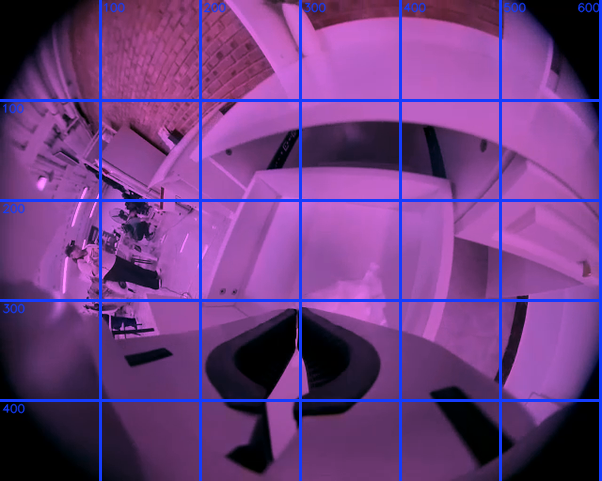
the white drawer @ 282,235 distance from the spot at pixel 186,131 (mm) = 1543
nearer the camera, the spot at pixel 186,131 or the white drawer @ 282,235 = white drawer @ 282,235
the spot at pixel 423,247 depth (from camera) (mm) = 169
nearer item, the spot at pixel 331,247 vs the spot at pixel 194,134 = spot at pixel 331,247
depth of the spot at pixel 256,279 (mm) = 292
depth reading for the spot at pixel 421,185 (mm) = 137
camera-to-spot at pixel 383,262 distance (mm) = 197
